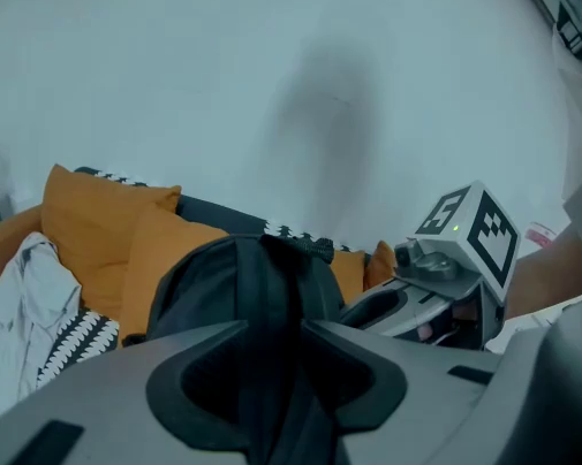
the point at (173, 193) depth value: 0.361 m
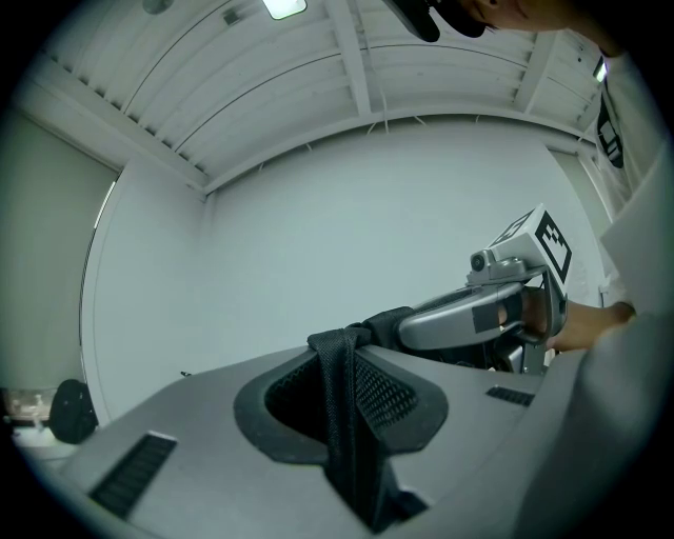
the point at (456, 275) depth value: 0.897 m
